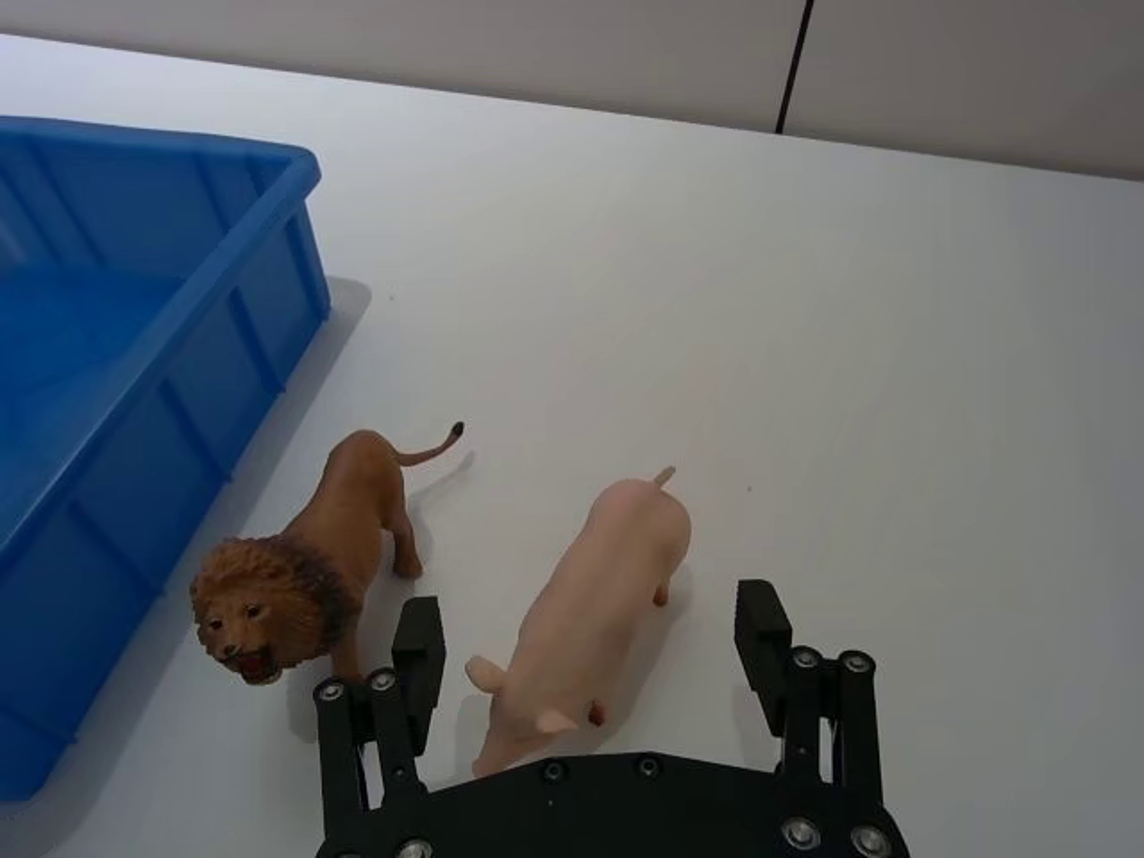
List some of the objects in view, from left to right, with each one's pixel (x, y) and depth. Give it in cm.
- blue plastic bin: [159, 292], 32.6 cm
- brown toy lion: [263, 608], 15.9 cm
- pink toy pig: [562, 674], 17.5 cm

